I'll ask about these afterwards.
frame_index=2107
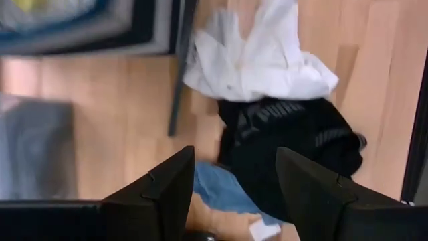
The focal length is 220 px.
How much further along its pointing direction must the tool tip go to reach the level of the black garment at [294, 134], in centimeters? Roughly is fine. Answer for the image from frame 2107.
18cm

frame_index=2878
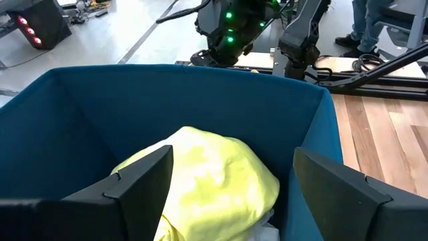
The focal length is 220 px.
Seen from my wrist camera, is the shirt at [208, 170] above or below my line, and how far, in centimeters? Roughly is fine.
12cm down

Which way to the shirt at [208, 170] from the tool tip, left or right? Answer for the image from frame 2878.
left

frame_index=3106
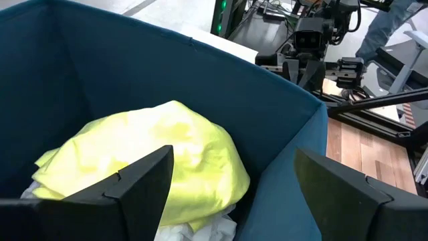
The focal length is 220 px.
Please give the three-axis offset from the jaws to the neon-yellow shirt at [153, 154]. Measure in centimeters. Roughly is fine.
4cm to the left, 1cm up, 1cm back

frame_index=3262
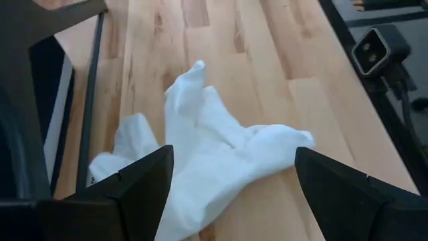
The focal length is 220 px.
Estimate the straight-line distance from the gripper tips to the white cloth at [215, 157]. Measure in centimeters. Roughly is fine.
11cm

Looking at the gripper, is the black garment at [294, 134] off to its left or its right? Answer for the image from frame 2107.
right

